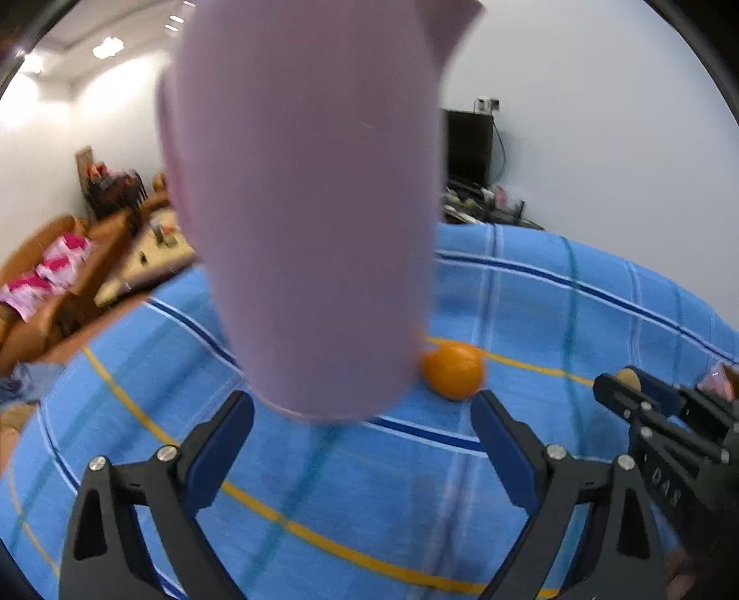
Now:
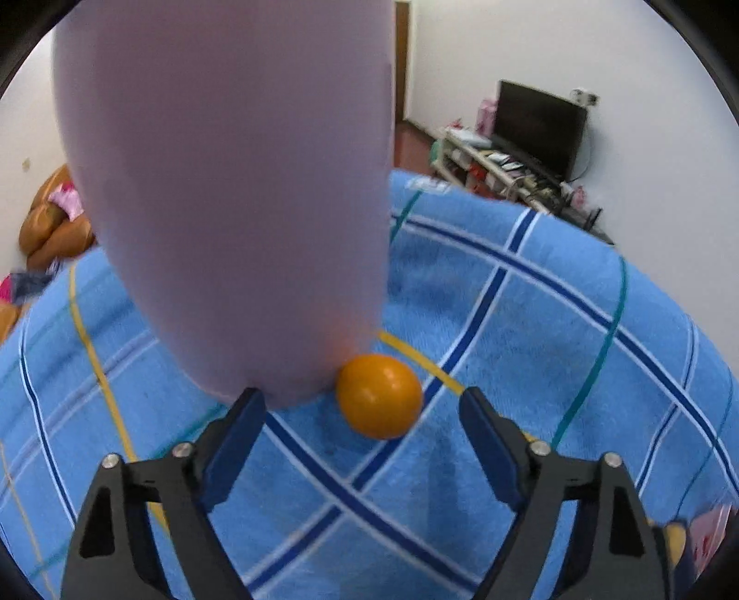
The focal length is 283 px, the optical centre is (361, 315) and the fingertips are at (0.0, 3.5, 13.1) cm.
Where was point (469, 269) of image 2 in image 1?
[467, 277]
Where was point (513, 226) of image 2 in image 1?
[486, 239]
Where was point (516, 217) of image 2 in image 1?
[485, 232]
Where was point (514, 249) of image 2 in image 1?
[493, 255]
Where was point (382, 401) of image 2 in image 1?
[464, 371]
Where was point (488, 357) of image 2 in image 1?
[501, 329]
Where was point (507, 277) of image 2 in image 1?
[496, 274]
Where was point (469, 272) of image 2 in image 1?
[468, 278]
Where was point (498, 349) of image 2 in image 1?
[506, 322]
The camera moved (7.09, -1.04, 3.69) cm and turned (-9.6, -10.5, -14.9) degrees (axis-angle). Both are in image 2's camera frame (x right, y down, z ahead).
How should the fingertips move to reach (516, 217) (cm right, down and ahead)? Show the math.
Same point in image 1: (485, 232)
Lens distortion: significant, but it mostly cancels in the depth
With the camera's turn undone = (485, 232) rotated by (9.6, 10.5, 14.9) degrees = (591, 214)
Disparity in x = 591 - 516 = 75 px
Pixels from centre = 591 - 361 = 230 px
Depth = (focal length × move right - pixels from centre × move ahead) / disparity = (283 × 7.09 - 230 × 3.69) / 75 = (2006.47 - 848.7) / 75 = 1157.77 / 75 = 15.4 cm
Right of the camera ≈ 9.9 cm
Down from the camera ≈ -6.4 cm
From the fingertips = (right, down, depth) - fingertips = (9.9, -6.4, 15.4) - (0.0, 3.5, 13.1) = (9.9, -9.9, 2.3) cm
Between the fingers? no
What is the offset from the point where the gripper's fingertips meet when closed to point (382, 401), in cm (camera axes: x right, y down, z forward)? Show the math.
Same point in image 1: (464, 371)
Lens distortion: small
With the camera's turn undone = (464, 371) rotated by (9.6, 10.5, 14.9) degrees = (510, 359)
Disparity in x = 510 - 382 = 128 px
Pixels from centre = 510 - 361 = 149 px
Depth = (focal length × move right - pixels from centre × move ahead) / disparity = (283 × 7.09 - 149 × 3.69) / 128 = (2006.47 - 549.81) / 128 = 1456.66 / 128 = 11.4 cm
Right of the camera = (x - centre x) × depth / focal length = (382 - 361) × 11.4 / 283 = 0.8 cm
Down from the camera = (y - centre y) × depth / focal length = (401 - 315) × 11.4 / 283 = 3.5 cm
From the fingertips = (right, down, depth) - fingertips = (0.8, 3.5, 11.4) - (0.0, 3.5, 13.1) = (0.8, 0.0, -1.7) cm
Between the fingers? yes
